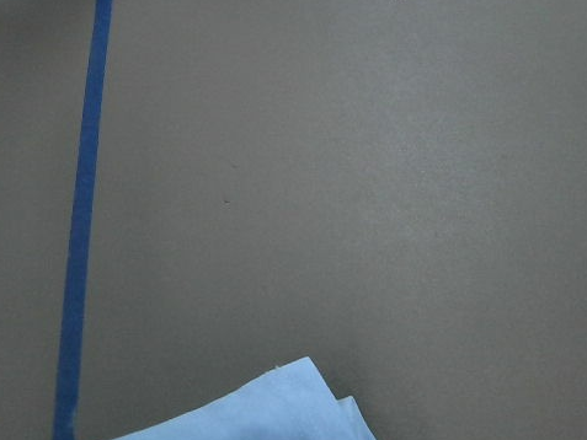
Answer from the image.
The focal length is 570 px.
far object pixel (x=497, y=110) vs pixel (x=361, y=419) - Pixel (x=497, y=110)
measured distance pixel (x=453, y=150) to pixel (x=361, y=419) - 0.15 meters
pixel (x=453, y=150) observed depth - 0.31 meters
